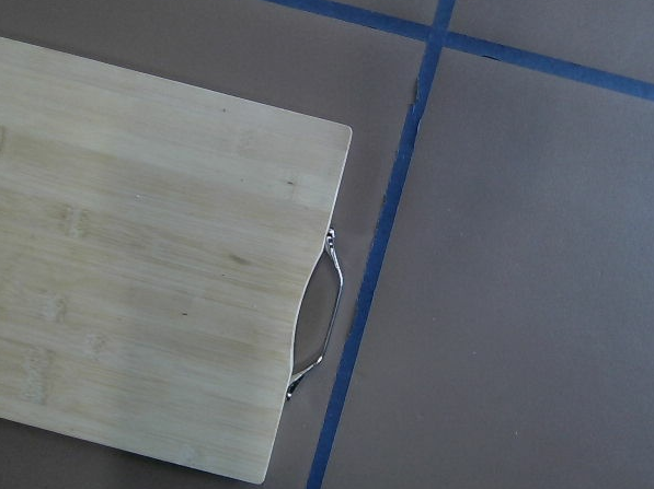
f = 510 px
Give me the depth of the point at <186, 57>. Answer in a sentence. Answer: I'd estimate 32.9cm.
Estimate the distance that separates the point at <540, 225> and the point at <377, 488>. Tell me briefly. Answer: About 20.8cm.
depth from camera for the point at <369, 113>
Tell me briefly. Answer: Depth: 32.9cm.
Let me know the depth of the point at <540, 225>. Tell me briefly. Answer: Depth: 33.1cm.
For this image, determine the depth of the point at <377, 488>. Tell me briefly. Answer: Looks like 34.6cm.
What depth does the camera see the point at <271, 391> at? Answer in a sentence. Answer: The camera is 33.3cm from the point at <271, 391>.
distance camera the point at <348, 79>
Tell me briefly. Answer: 32.8cm or so.
So how far is the point at <348, 79> from the point at <369, 113>? Tell me briefly. Answer: Straight line: 2.6cm.
